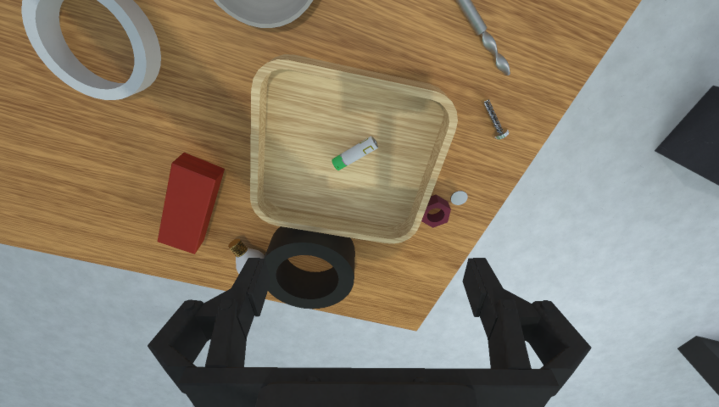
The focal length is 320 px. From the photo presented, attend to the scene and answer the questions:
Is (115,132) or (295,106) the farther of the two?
(115,132)

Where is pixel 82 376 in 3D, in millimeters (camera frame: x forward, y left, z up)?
(2030, 1775, -1112)

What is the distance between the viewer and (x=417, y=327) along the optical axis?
51.2cm

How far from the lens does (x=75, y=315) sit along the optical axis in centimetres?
168.9

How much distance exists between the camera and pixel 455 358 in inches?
73.25

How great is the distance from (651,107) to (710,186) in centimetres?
47.6

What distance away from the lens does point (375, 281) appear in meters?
0.456

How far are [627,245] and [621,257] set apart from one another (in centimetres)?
7.0

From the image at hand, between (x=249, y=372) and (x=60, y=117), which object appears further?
(x=60, y=117)

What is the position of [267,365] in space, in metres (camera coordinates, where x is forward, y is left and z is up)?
(1.931, 0.561, -0.991)

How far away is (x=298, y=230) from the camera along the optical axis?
373 millimetres

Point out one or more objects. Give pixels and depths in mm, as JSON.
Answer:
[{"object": "battery", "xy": [354, 153], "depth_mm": 327}, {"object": "coin", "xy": [459, 197], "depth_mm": 373}, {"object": "tray", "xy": [332, 125], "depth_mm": 326}, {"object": "bolt", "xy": [495, 121], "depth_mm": 315}, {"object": "bulb", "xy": [242, 253], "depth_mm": 395}, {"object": "nut", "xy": [438, 215], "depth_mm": 382}]

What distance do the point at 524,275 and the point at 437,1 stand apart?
1.495m

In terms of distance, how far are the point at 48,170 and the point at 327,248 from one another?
33.2 centimetres

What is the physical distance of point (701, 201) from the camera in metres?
1.245

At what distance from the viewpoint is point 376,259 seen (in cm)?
43.2

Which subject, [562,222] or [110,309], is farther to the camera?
[110,309]

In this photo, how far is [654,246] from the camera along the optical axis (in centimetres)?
137.4
